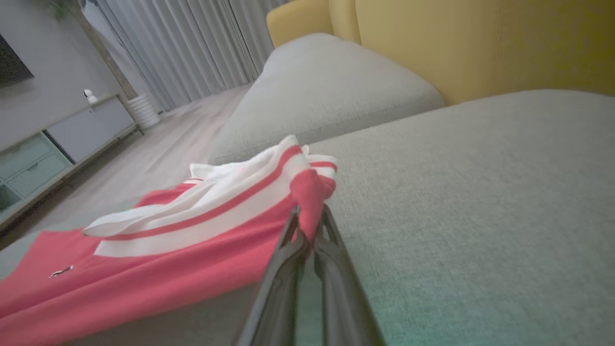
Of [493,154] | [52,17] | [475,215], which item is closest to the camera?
[475,215]

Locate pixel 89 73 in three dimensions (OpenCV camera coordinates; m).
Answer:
(-2.375, -1.295, 2.462)

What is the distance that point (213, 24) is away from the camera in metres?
2.94

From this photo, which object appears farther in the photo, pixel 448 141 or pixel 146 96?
pixel 146 96

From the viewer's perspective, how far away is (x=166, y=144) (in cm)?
203.7

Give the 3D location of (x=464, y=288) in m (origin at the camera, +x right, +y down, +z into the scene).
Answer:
(0.087, 0.053, 0.129)

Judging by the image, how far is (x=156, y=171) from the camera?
62.60 inches

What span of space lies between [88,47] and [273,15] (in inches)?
83.62

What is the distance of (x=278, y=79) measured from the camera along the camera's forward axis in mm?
831

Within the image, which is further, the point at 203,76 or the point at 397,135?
the point at 203,76

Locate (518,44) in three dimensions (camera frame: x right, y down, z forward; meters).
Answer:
(0.338, -0.238, 0.363)

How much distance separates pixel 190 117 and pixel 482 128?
2919mm

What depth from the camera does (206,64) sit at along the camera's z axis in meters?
3.21

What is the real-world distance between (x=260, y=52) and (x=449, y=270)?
142.57 inches

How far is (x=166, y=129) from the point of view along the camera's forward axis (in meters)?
2.50

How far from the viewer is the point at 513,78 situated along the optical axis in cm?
39.3

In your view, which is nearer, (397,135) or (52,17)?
(397,135)

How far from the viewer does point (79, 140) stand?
191.8cm

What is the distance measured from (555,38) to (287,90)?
21.68 inches

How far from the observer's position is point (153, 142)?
7.434ft

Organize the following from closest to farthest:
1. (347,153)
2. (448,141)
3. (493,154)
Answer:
(493,154) < (448,141) < (347,153)

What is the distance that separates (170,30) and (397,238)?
13.026 ft

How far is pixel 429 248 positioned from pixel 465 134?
0.16 meters
